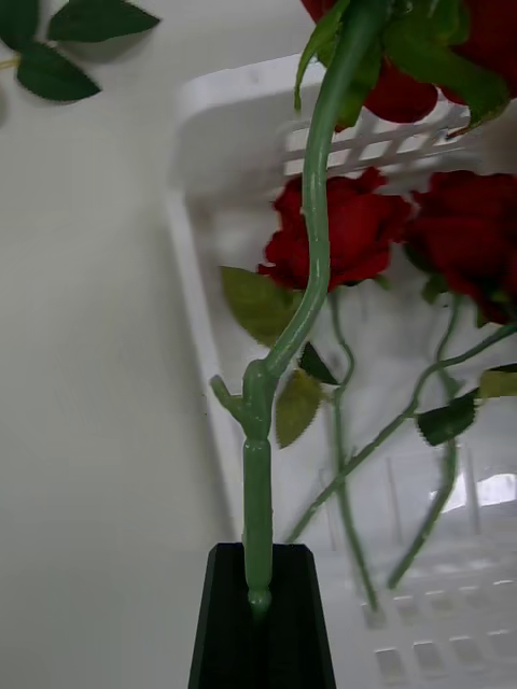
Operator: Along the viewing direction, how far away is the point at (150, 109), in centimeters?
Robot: 29.8 cm.
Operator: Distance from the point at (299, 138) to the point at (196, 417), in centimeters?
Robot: 20.4 cm.
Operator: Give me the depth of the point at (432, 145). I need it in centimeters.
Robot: 26.6 cm.
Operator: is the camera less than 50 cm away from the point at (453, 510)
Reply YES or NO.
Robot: YES.
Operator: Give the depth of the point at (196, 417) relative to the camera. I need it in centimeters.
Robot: 32.4 cm.
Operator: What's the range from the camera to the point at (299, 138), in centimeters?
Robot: 22.8 cm.
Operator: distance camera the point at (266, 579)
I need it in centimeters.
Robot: 8.2 cm.
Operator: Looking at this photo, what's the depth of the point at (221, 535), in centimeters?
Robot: 33.5 cm.
